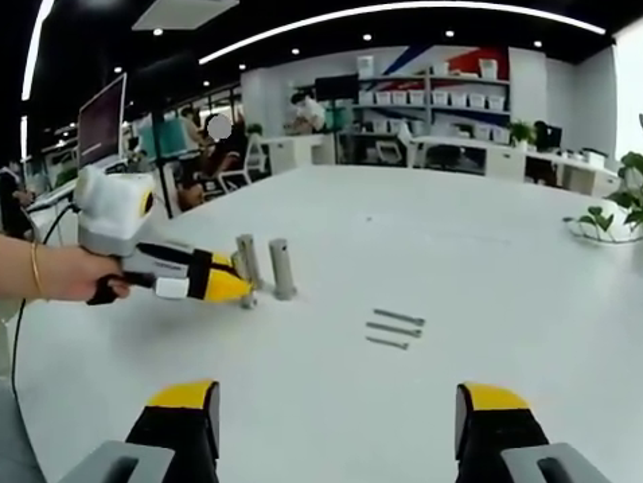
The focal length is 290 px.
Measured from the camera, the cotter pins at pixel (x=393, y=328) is 0.25 m away.
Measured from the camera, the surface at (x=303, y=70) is 5.25 m away.
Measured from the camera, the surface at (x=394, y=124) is 4.94 m away.
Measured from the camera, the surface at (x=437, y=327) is 0.24 m away.
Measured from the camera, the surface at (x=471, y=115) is 4.21 m away.
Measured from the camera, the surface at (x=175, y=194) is 2.11 m away.
